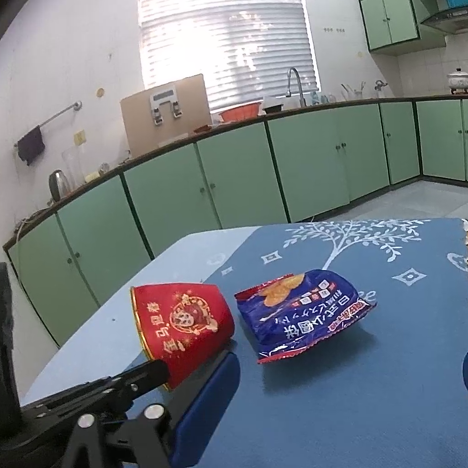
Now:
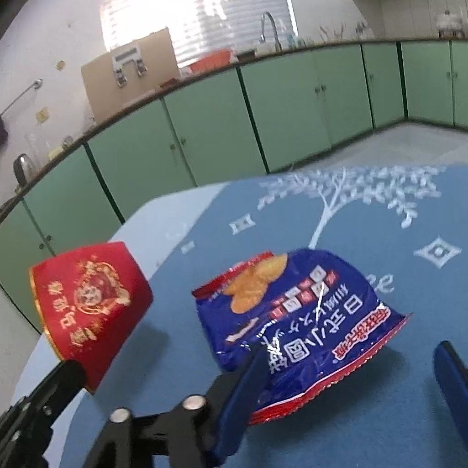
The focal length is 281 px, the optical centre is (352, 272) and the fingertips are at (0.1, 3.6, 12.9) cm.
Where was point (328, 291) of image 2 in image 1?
[329, 294]
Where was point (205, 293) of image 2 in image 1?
[244, 296]
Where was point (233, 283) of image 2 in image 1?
[266, 290]
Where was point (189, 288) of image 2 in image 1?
[232, 293]
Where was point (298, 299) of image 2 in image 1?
[309, 298]
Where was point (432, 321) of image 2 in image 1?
[398, 319]
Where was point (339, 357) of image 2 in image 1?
[332, 329]
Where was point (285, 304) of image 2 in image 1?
[301, 300]
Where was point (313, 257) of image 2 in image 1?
[321, 274]
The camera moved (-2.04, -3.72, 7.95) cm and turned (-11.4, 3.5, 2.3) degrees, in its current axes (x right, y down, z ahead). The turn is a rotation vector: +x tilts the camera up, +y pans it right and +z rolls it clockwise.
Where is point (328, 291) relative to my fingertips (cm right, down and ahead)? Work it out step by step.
Match in image 1: (329, 294)
Lens distortion: small
With the camera's turn undone = (329, 294) rotated by (11.4, -3.5, -2.3) degrees = (311, 239)
Parallax in y = 239 − 291 = -52 px
Pixels from centre = 239 − 272 = -33 px
Depth = (focal length × move down − pixels from centre × move ahead) / parallax = (281 × (-3.72) − (-33) × 7.95) / (-52) = (-1045.32 − (-262.35)) / (-52) = -782.97 / (-52) = 15.1 cm
Right of the camera = (x − centre x) × depth / focal length = (328 − 352) × 15.1 / 281 = -1.3 cm
Down from the camera = (y − centre y) × depth / focal length = (291 − 272) × 15.1 / 281 = 1.0 cm
From the fingertips = (right, down, depth) − fingertips = (-1.3, 1.0, 15.1) − (0.1, 3.6, 12.9) = (-1.4, -2.6, 2.2) cm
Between the fingers? no
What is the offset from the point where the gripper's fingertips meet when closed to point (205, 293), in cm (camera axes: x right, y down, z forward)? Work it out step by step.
Match in image 1: (244, 296)
Lens distortion: large, but it mostly cancels out here
With the camera's turn undone = (244, 296) rotated by (11.4, -3.5, -2.3) degrees = (224, 245)
Parallax in y = 245 − 293 = -48 px
Pixels from centre = 245 − 272 = -27 px
Depth = (focal length × move down − pixels from centre × move ahead) / parallax = (281 × (-3.72) − (-27) × 7.95) / (-48) = (-1045.32 − (-214.65)) / (-48) = -830.67 / (-48) = 17.3 cm
Right of the camera ≈ -10.0 cm
Down from the camera ≈ 1.4 cm
From the fingertips = (right, down, depth) − fingertips = (-10.0, 1.4, 17.3) − (0.1, 3.6, 12.9) = (-10.1, -2.2, 4.4) cm
Between the fingers? no
